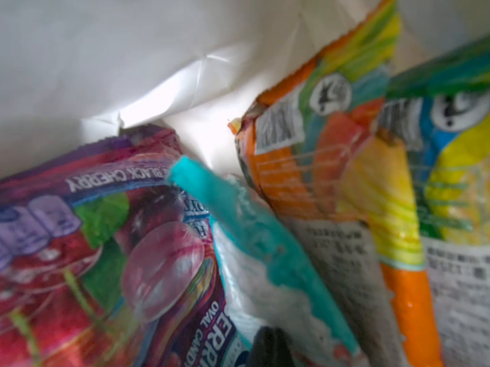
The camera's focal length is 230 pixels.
To measure how far the purple berry candy packet at (61, 268) is from the gripper, holding the tape's zero end at the purple berry candy packet at (61, 268), which way would the tape run as seen from the camera, left or right?
Answer: right
If you slide a sheet of paper up over the printed photo from its bottom edge, which of the yellow-green packet at (474, 179) or the purple berry candy packet at (61, 268) gets hidden first?
Answer: the purple berry candy packet
The yellow-green packet at (474, 179) would fall on which page of a book spread, left or right, if the image is printed as-is?
Answer: right
After swapping the purple berry candy packet at (61, 268) with the yellow-green packet at (474, 179), is the yellow-green packet at (474, 179) on the left or right side of the purple berry candy packet at (61, 268), as seen by the camera?
Answer: left
